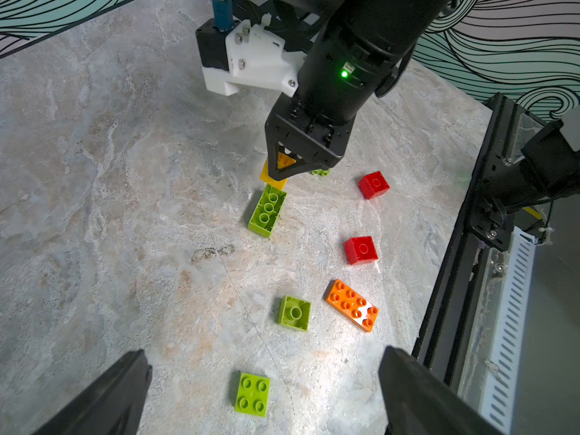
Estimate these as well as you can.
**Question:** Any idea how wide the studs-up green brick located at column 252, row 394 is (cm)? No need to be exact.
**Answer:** approx. 3cm

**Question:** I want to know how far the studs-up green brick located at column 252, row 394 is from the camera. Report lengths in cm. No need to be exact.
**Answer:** approx. 26cm

